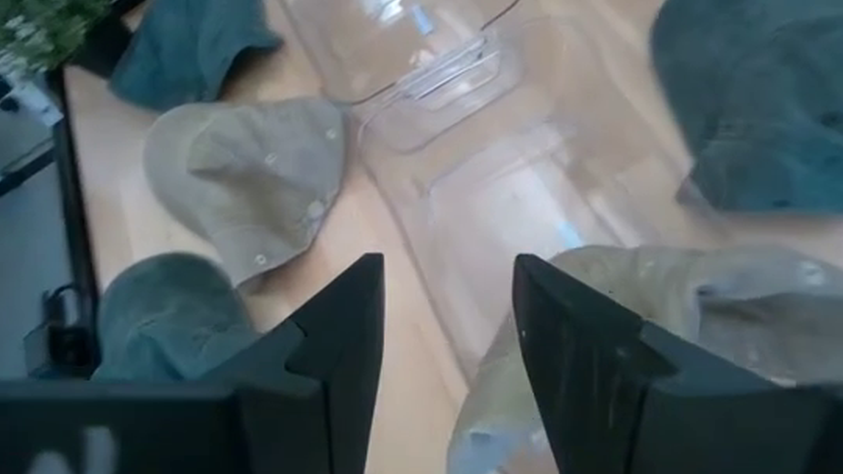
Distance from the claw tips to the tan hat at (244, 159) is estimated at 389 mm.
The gap between the jaw tips and the teal hat at (781, 52) is about 335 mm.
Measured from the fingertips, the tan cloth at (775, 292) is 126 mm away.
